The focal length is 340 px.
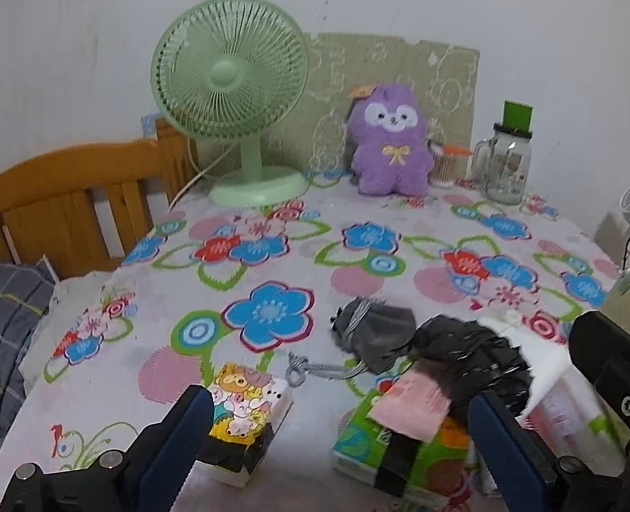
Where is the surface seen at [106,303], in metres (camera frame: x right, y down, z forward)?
(-0.228, 0.045, 0.319)

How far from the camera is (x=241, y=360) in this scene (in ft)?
0.834

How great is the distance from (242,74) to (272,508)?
446 millimetres

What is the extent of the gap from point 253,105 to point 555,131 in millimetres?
640

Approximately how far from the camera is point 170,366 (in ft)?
0.817

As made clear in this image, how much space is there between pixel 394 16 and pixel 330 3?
0.399ft

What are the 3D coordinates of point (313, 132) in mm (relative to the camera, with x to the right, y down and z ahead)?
(-6, -245, 645)

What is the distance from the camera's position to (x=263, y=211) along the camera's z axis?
0.511 m

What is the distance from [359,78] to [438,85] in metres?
0.154

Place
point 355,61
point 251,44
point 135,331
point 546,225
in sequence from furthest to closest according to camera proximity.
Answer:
point 355,61 → point 546,225 → point 251,44 → point 135,331

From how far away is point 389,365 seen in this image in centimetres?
23.8

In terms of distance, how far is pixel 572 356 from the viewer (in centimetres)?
8.3

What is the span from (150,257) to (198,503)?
321 mm

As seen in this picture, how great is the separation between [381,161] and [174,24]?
1.251 ft

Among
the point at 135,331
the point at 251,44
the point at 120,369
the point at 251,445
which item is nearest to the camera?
the point at 251,445

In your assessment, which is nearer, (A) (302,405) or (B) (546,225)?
(A) (302,405)

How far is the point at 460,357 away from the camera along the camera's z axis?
0.180 m

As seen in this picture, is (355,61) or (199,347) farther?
(355,61)

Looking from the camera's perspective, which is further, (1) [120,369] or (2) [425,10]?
(2) [425,10]

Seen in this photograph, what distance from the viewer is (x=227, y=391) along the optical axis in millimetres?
198

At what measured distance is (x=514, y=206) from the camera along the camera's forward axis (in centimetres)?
53.8

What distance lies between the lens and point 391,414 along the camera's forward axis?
0.568 ft

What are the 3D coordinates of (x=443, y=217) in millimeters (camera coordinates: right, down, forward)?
(189, -60, 482)
